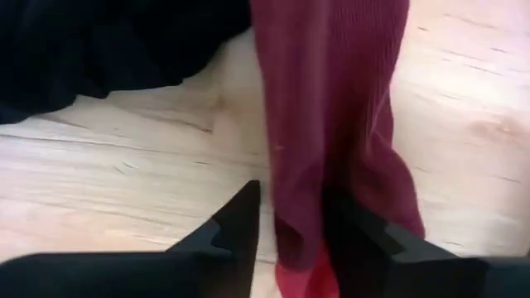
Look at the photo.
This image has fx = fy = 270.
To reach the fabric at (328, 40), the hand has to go right.
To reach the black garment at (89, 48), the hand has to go left.
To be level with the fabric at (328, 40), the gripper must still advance 0.7 centimetres.
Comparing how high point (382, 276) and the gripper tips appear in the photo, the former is lower.
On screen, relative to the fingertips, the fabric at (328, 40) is higher.
